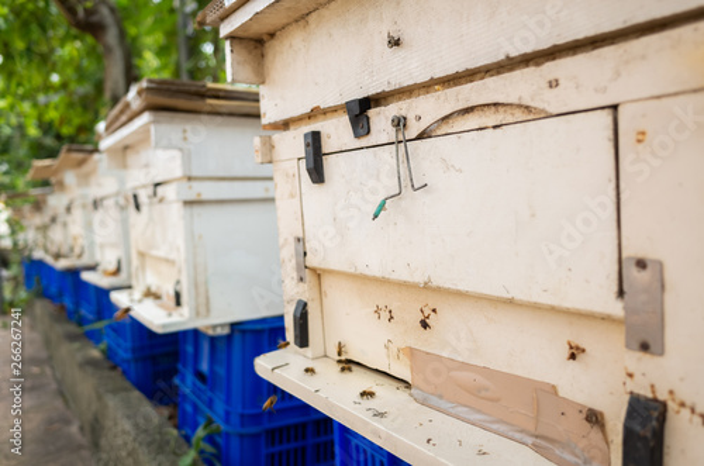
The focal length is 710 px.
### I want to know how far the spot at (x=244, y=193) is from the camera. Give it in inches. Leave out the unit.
55.6

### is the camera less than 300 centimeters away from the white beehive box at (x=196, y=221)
yes

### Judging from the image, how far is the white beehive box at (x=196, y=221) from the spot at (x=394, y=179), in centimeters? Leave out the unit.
62.9

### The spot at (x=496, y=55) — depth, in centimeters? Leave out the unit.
75.7

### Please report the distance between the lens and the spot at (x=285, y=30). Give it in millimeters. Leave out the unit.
1005

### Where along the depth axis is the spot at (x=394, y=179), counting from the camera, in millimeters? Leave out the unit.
860

